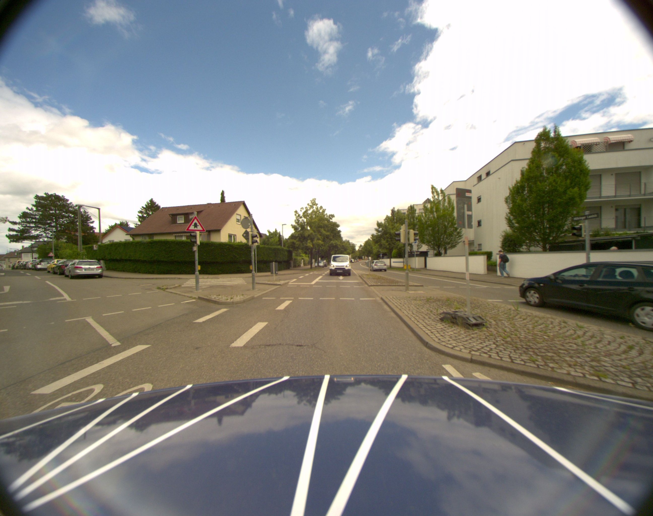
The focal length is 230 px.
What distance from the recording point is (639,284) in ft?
18.2

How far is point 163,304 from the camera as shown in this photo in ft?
28.9

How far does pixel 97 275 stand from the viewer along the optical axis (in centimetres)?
1774

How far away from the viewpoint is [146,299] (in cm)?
990

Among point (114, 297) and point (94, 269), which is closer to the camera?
point (114, 297)

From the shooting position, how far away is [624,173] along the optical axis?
66.1ft

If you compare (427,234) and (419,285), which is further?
(427,234)

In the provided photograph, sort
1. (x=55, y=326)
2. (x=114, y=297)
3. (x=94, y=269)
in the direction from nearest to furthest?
(x=55, y=326) < (x=114, y=297) < (x=94, y=269)

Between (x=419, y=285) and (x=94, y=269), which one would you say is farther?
(x=94, y=269)

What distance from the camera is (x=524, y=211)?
614 inches

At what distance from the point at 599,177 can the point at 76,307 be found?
1451 inches

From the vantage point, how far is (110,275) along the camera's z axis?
20405 mm

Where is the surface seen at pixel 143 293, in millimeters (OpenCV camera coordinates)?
(-9386, 1654, 11664)

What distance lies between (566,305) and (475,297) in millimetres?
3560

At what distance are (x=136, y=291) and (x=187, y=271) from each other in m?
8.29

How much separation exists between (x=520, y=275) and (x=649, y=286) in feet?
40.1

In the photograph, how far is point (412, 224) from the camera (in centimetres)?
3839

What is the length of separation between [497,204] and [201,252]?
29.2 meters

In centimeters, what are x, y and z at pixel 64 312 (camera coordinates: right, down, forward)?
(-884, 173, 771)

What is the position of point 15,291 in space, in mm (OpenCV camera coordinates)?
(-16089, 1614, 11822)

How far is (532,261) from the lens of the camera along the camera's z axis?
14274mm

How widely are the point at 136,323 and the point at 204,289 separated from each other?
21.1 ft

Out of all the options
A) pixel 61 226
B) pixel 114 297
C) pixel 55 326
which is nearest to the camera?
pixel 55 326
